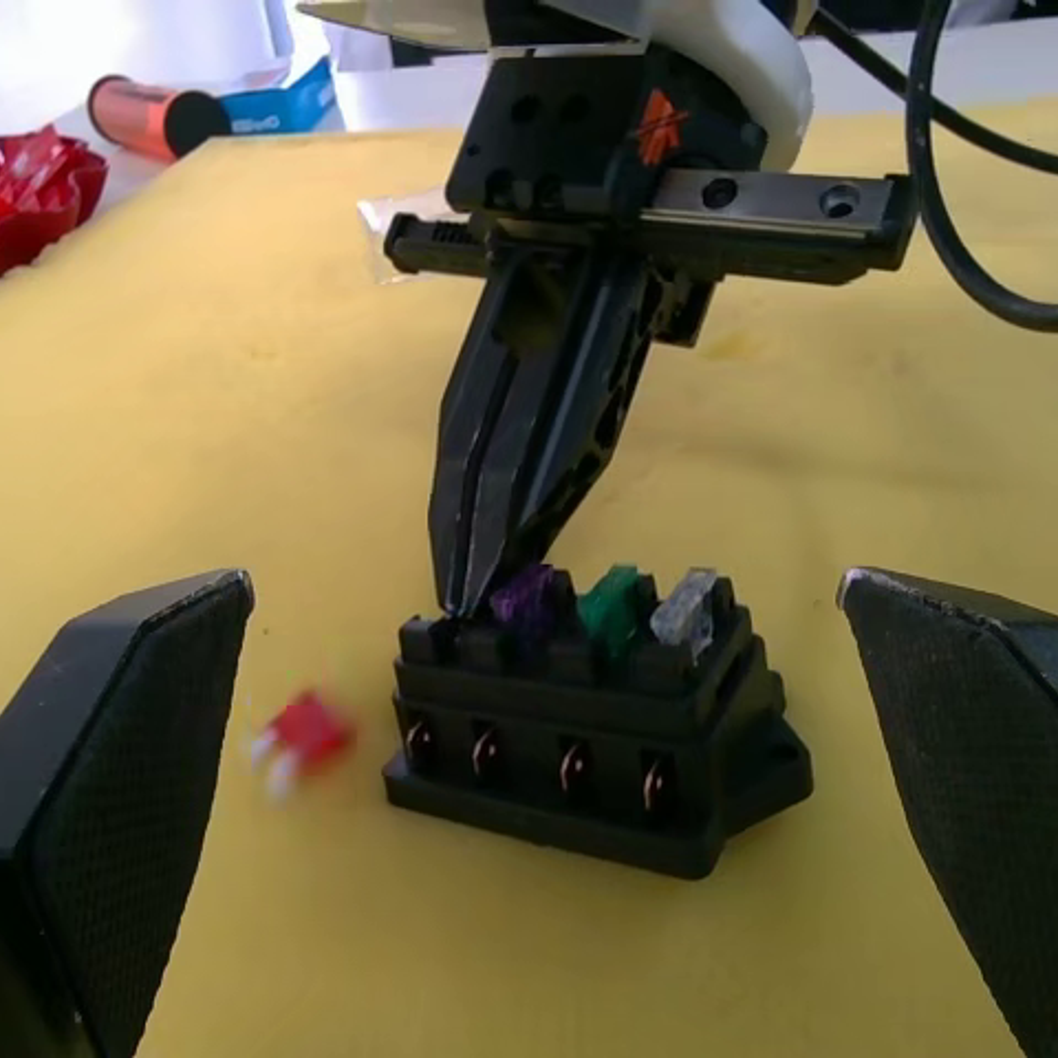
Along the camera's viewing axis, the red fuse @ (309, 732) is 18.3 cm out.
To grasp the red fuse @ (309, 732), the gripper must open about 1.8 cm.
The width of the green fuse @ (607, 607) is 1.0 cm.
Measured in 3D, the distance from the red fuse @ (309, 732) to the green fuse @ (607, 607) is 7.0 cm.
